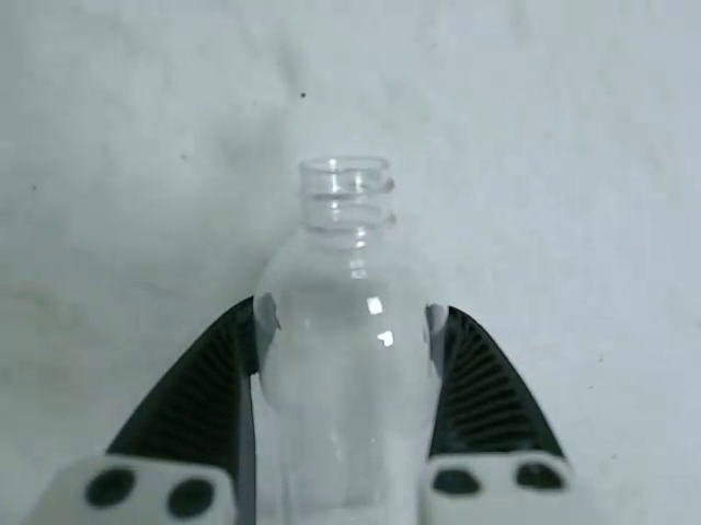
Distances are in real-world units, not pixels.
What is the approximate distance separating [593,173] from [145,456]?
0.15 meters

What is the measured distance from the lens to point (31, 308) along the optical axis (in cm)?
14.4

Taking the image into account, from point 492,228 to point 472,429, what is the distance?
3.23 inches

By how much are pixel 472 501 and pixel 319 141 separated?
0.11 m

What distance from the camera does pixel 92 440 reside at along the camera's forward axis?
153mm

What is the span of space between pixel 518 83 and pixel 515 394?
10.0 cm

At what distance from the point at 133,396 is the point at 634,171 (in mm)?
176

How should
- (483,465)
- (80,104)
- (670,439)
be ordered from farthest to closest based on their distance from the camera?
1. (670,439)
2. (80,104)
3. (483,465)

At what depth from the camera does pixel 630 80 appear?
157mm

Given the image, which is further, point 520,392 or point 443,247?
point 443,247

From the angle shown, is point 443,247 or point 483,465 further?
point 443,247

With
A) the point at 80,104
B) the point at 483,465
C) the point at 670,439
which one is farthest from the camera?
the point at 670,439

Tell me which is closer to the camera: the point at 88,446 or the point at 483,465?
the point at 483,465

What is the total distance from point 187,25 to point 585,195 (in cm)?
13.1

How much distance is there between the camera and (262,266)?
0.495 feet

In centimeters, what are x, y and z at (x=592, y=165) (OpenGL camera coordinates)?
(7.5, 3.1, -16.0)

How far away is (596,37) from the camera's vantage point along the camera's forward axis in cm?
15.5

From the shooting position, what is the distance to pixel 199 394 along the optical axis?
0.10 meters

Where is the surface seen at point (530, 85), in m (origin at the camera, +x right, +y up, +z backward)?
(0.053, 0.055, -0.154)

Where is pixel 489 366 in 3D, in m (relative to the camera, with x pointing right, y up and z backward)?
(0.028, -0.023, -0.109)

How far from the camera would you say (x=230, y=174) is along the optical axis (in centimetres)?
14.3

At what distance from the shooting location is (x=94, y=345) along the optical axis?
148mm

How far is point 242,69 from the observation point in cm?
13.9
